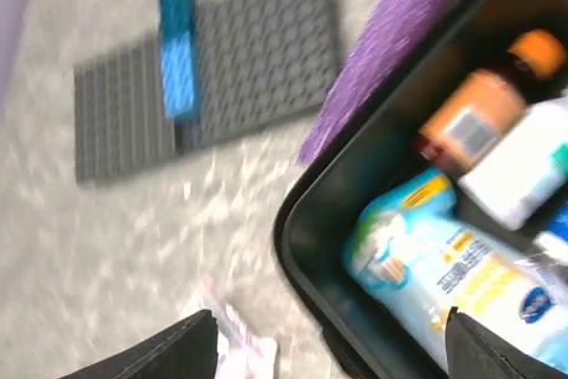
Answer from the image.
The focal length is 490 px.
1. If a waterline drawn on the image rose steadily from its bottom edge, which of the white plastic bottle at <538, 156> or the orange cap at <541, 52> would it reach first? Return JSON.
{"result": "the white plastic bottle"}
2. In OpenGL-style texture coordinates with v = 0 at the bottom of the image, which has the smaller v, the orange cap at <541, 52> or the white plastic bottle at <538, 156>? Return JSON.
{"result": "the white plastic bottle"}
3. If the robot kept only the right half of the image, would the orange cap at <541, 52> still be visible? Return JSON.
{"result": "yes"}
